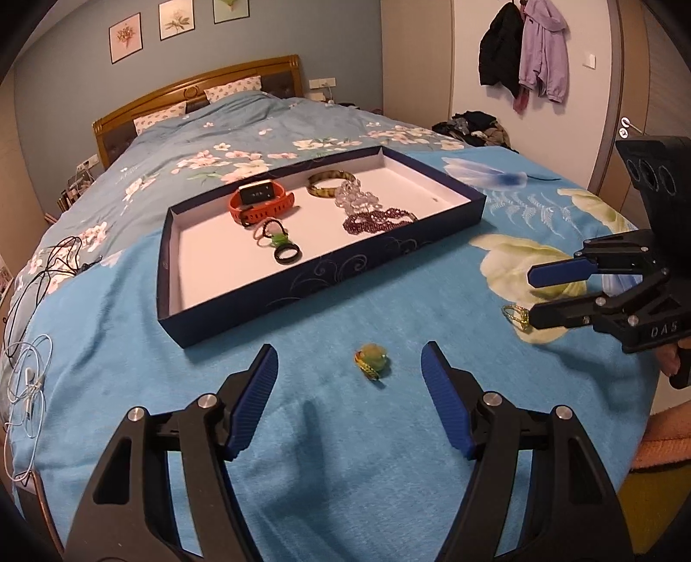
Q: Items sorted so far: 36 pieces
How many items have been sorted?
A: 36 pieces
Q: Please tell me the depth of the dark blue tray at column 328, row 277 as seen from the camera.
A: It's about 7.4 inches away.
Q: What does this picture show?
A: Black grippers with blue pads reach over a bed where a shallow dark-edged box holds a red-banded watch and jewelry, with a few small pieces lying on the blue sheet.
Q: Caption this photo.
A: Grippers sorting jewelry on a bed
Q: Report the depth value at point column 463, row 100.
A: That's 59.1 inches.
